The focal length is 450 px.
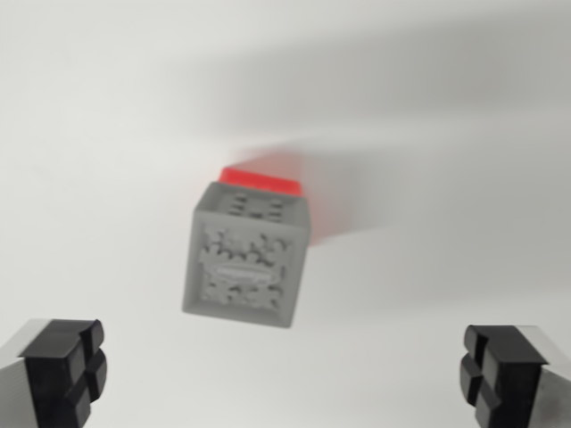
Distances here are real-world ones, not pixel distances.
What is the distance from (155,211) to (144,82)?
87 millimetres

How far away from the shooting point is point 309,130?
0.983 feet

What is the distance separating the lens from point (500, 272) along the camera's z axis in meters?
0.332

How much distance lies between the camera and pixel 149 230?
0.321 meters

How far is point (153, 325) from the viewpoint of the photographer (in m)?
0.345

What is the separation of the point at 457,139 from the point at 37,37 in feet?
0.902

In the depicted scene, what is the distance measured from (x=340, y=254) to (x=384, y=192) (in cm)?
5.5

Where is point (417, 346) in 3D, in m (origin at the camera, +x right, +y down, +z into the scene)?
(0.097, 0.102, 0.352)

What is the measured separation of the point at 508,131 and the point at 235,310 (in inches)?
8.41

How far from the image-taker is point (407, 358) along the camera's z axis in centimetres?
35.5

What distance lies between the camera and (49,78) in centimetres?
28.9

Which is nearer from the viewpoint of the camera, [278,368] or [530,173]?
[530,173]

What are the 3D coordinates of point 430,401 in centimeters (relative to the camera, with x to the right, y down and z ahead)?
(11.1, 15.1, 36.8)

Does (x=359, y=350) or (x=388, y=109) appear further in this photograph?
(x=359, y=350)

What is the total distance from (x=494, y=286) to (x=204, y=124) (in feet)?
0.784

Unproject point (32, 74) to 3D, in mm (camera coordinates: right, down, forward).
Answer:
(-164, -89, 288)

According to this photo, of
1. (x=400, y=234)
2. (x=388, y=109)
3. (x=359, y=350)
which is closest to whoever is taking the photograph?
(x=388, y=109)

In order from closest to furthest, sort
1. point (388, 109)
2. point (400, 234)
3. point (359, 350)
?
point (388, 109) < point (400, 234) < point (359, 350)

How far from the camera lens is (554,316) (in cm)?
34.4

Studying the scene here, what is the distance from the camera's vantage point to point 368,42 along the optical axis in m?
0.283

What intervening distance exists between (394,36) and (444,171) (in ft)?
0.311

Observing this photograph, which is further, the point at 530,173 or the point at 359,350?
the point at 359,350

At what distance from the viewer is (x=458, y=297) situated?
1.111ft
